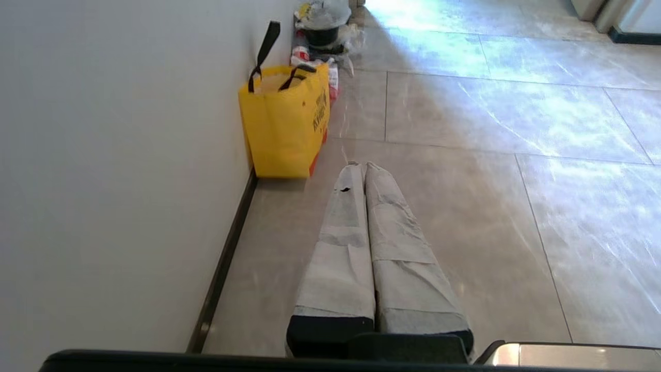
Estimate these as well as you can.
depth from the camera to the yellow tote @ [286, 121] 0.820 m
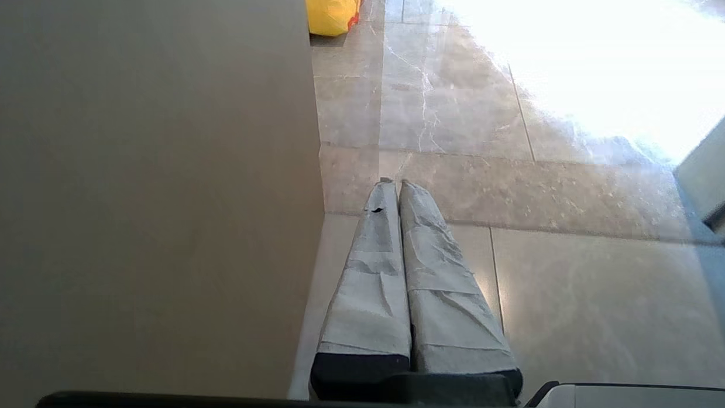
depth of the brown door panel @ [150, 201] 0.245 m
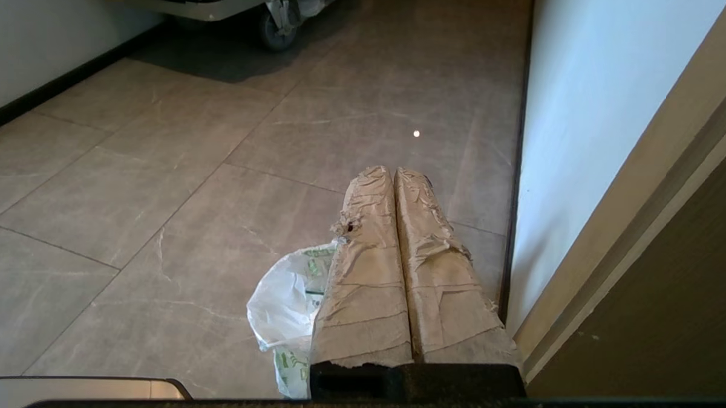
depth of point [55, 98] 1.385 m
